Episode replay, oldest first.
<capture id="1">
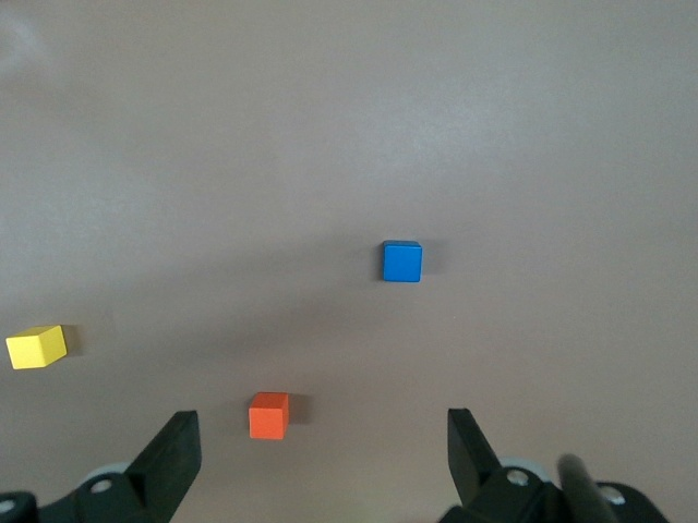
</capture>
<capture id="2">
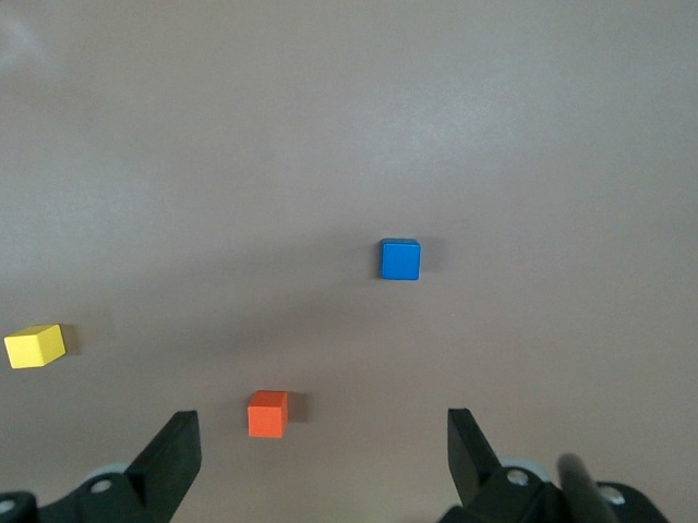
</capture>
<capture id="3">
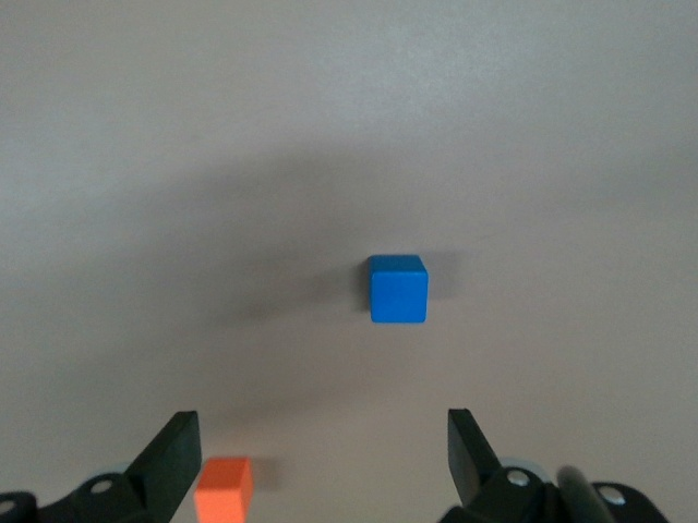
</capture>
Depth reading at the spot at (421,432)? 47.8 centimeters, roughly.
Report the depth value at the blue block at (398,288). The camera is 37.2 centimeters from the blue block at (398,288).
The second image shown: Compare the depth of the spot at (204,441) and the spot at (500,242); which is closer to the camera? The spot at (500,242) is nearer.
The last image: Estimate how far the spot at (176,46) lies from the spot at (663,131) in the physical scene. Looks like 42.7 centimeters.
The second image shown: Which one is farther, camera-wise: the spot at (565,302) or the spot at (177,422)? It's the spot at (565,302).
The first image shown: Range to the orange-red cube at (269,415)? It's about 61.2 centimeters away.
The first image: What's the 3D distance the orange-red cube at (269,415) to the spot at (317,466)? roughly 14.5 centimeters
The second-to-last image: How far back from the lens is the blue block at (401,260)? That's 56.1 centimeters.
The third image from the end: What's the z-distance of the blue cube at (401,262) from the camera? Maybe 56.2 centimeters.
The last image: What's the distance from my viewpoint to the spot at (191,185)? Its depth is about 38.8 centimeters.
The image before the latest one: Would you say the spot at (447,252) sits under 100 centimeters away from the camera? Yes.
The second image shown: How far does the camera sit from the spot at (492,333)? I'd estimate 62.2 centimeters.
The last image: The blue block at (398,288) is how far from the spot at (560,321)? Straight line: 18.8 centimeters.
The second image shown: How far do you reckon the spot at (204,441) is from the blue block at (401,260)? That's roughly 44.2 centimeters.
